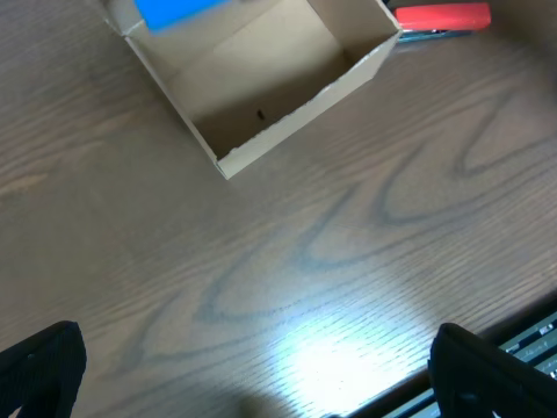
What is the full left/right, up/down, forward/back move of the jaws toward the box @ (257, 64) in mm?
right by 4 millimetres, then up by 34 millimetres, then forward by 368 millimetres
